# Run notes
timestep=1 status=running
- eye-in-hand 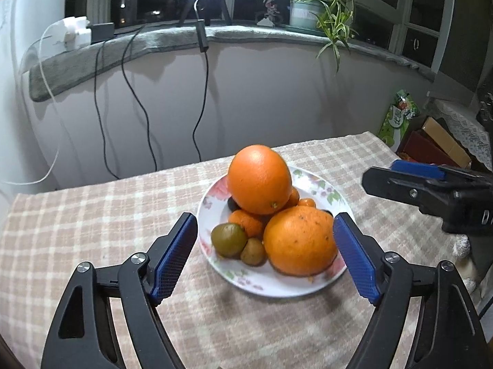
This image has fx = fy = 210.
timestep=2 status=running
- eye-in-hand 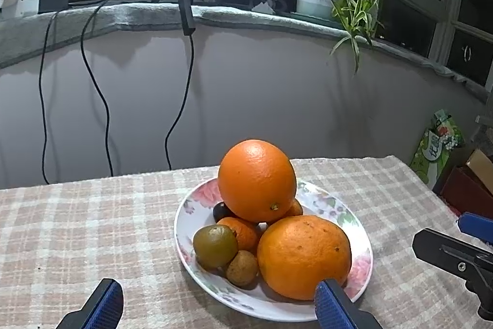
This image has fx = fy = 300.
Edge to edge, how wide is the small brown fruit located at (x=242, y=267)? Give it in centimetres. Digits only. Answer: 2.3
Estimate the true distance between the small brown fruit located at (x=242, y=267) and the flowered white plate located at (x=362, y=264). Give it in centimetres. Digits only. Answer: 10.9
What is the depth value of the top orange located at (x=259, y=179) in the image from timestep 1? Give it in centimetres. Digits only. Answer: 19.1
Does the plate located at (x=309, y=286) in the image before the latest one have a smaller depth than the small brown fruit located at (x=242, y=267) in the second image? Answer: Yep.
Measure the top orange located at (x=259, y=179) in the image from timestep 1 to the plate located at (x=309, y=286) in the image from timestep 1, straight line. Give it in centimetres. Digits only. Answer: 11.1
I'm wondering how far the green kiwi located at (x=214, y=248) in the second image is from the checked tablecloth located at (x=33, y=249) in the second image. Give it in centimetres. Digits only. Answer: 17.5
